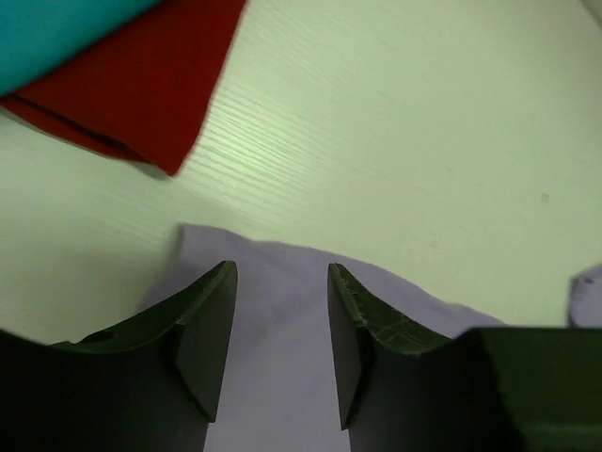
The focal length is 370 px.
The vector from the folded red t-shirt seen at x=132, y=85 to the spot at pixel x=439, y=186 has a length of 22 centimeters.
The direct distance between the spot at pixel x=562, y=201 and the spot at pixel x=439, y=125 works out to 17 centimeters.
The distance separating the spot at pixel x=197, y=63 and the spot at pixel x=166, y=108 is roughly 3 centimeters.
